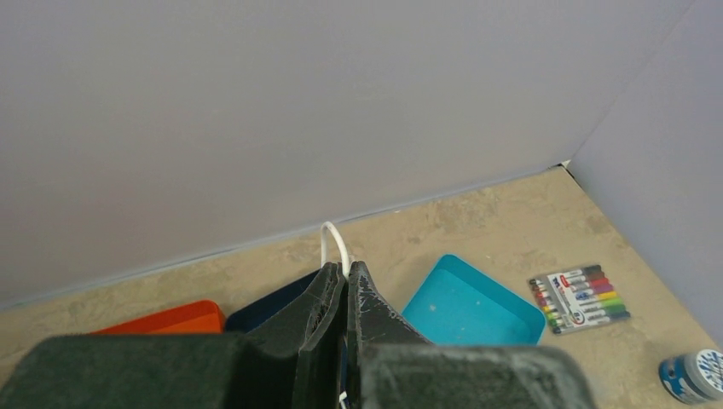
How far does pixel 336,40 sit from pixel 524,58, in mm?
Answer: 289
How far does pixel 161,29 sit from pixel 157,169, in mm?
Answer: 183
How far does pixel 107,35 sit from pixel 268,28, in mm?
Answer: 139
